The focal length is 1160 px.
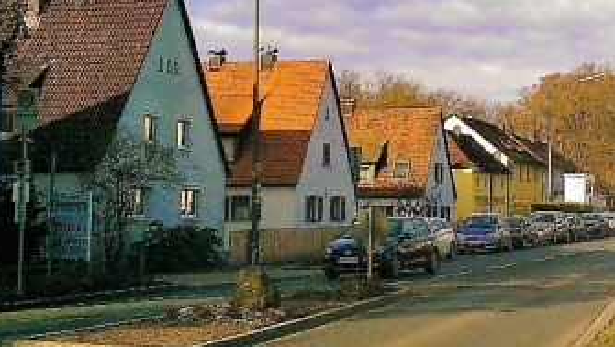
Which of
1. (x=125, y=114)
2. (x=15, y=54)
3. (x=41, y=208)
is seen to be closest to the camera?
(x=15, y=54)

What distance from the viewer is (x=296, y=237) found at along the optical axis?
44924mm

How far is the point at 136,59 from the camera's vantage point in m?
38.5

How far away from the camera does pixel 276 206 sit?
48.6m

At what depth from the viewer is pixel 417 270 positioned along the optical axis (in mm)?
35404

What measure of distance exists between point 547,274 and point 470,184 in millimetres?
45013

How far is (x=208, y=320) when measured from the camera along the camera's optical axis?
18328 millimetres

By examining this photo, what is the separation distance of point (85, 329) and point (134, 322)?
1.17 meters

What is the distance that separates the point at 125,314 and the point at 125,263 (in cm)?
1232

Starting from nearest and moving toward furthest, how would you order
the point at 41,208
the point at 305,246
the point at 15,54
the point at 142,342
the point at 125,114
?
the point at 142,342 → the point at 15,54 → the point at 41,208 → the point at 125,114 → the point at 305,246

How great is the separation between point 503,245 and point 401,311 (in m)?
32.2

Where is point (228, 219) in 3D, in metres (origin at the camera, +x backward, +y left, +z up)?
(-46.83, 3.19, -1.85)

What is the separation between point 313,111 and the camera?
50.9 m

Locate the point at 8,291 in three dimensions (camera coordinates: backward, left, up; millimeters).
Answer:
(-23590, 6130, -2411)

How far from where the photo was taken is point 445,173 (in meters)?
68.6

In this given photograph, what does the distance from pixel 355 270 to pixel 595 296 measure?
26.3ft

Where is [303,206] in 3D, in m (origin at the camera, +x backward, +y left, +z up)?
(-49.39, 0.16, -1.40)

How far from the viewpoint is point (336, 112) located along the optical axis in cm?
5407

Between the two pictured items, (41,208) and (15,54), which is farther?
(41,208)

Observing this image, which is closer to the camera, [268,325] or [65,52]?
[268,325]

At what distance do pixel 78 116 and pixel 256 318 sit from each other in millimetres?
20519

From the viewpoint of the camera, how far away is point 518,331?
18424 millimetres
